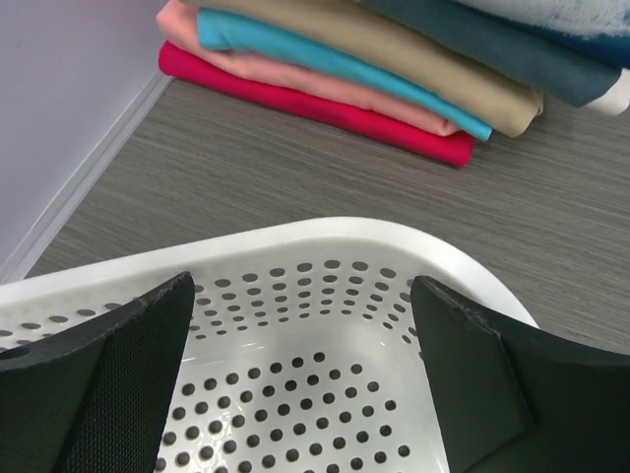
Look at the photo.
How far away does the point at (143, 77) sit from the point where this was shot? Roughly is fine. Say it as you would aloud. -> Thirty-five centimetres
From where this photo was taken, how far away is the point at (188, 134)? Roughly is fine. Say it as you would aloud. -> Twenty-eight centimetres
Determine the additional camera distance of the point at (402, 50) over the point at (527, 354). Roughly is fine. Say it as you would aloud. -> Thirteen centimetres
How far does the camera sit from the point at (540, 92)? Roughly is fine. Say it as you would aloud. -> Twenty centimetres
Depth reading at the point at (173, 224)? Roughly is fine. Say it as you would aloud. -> Twenty-five centimetres
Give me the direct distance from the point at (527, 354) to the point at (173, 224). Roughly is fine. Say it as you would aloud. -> Twenty-two centimetres
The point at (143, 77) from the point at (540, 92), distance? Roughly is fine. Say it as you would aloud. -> Thirty-two centimetres
